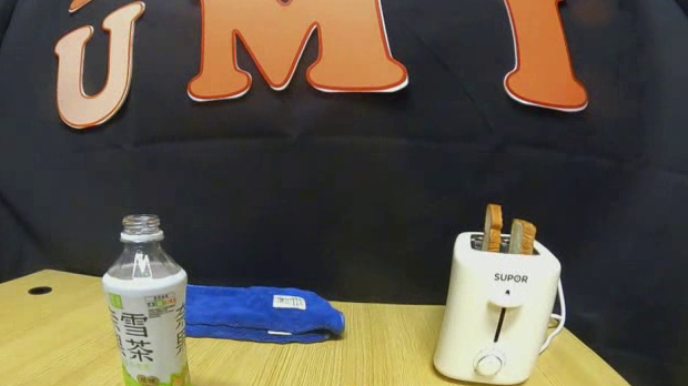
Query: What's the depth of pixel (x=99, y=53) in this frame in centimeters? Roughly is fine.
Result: Approximately 55 cm
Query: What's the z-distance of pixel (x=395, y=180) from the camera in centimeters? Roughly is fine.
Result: Approximately 50 cm
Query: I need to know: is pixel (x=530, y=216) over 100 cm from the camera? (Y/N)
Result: N
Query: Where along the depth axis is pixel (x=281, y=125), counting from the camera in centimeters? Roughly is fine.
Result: Approximately 51 cm
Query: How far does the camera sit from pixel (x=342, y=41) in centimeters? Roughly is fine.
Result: Approximately 49 cm
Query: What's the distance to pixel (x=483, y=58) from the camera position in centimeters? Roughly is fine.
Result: Approximately 46 cm
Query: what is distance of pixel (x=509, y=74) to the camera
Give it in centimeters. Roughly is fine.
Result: Approximately 46 cm
